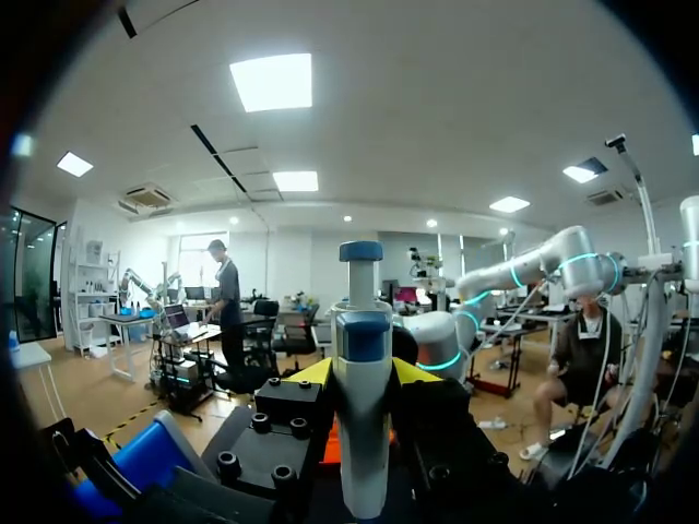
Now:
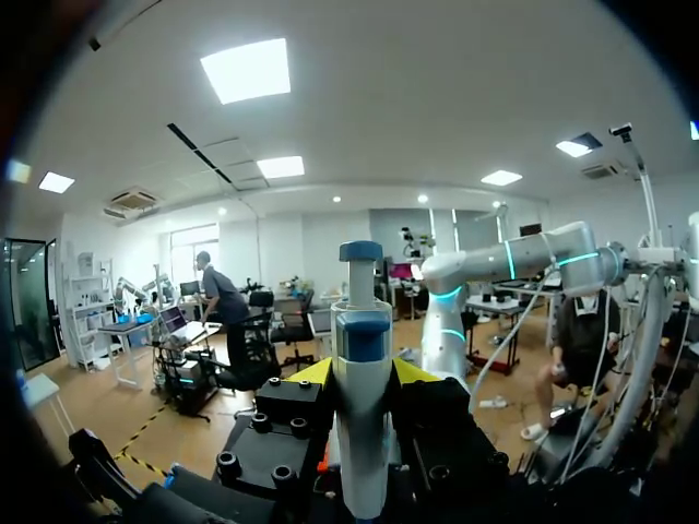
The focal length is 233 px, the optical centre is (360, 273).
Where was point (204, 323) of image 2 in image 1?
[207, 325]
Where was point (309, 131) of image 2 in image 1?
[326, 147]
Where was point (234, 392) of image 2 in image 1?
[229, 396]
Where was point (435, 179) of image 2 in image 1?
[443, 204]
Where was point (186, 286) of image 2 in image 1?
[191, 290]
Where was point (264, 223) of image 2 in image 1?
[275, 236]
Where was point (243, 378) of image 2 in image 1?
[241, 379]
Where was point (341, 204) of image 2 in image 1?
[351, 224]
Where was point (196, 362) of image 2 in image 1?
[194, 363]
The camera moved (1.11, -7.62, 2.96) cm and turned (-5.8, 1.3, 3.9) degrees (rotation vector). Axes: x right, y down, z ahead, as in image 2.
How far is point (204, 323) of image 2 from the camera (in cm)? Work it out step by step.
Same point in image 1: (207, 325)
Lens distortion: too large to triangulate
Depth by eye ~ 194.1 cm
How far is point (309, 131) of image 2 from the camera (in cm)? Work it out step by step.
Same point in image 1: (326, 147)
Lens distortion: too large to triangulate
Depth by eye ~ 205.2 cm
